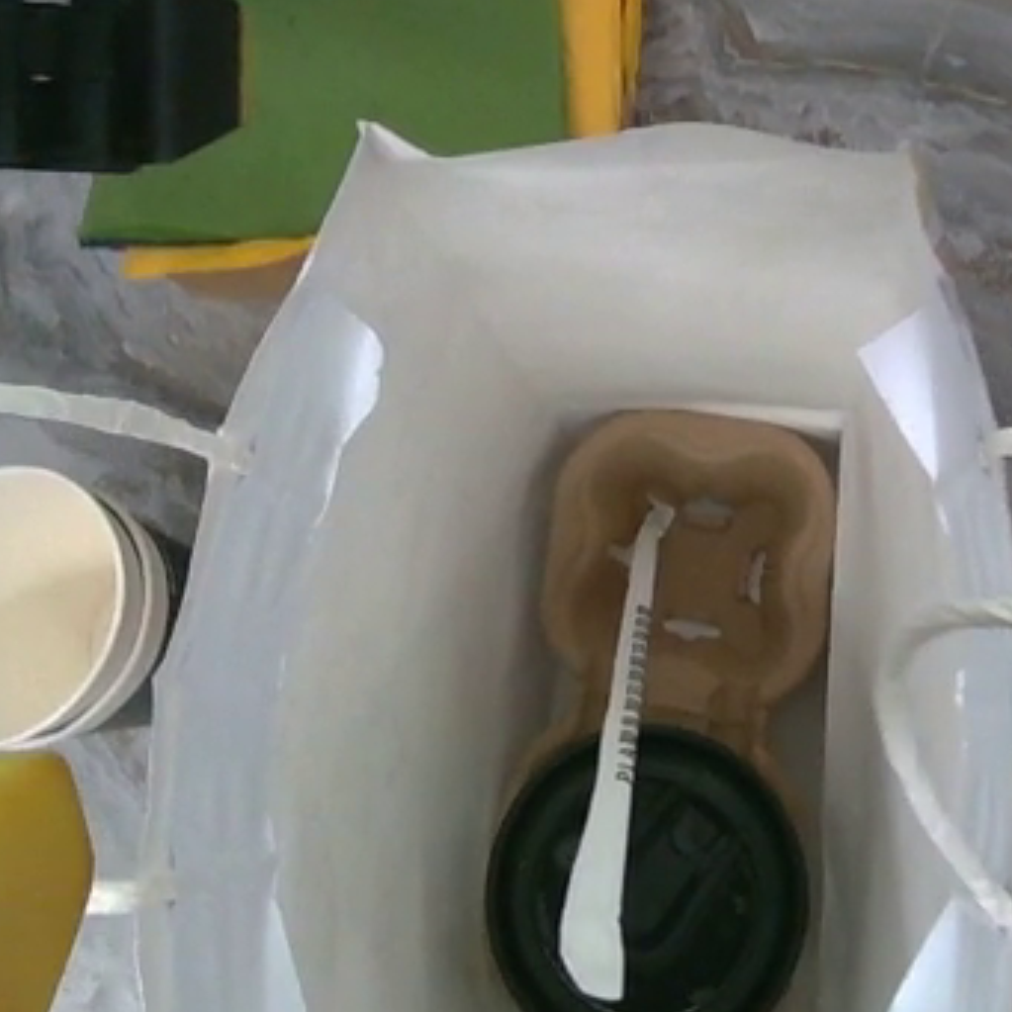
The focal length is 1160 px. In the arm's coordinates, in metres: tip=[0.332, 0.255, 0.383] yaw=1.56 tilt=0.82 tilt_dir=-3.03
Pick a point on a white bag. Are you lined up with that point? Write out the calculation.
White bag: pixel (485, 304)
Going straight down, the gripper lands at: (775, 809)
Gap right in the image ≈ -0.069 m
Gap up in the image ≈ 0.131 m
Image right, in the arm's axes = (cos(yaw), sin(yaw)) = (cos(1.56), sin(1.56)) = (0.011, 1.000)
Image up, in the arm's axes = (-sin(yaw), cos(yaw)) = (-1.000, 0.011)
Move = gap right × image right + gap up × image up = -0.069 × (0.011, 1.000) + 0.131 × (-1.000, 0.011) = (-0.132, -0.068) m
New position = tip + move = (0.332, 0.255) + (-0.132, -0.068) = (0.200, 0.187) m
Distance to move = √((-0.132)² + (-0.068)²) = 0.148 m
Lined up (within 0.02 m)? 0.148 ≥ 0.02, so no
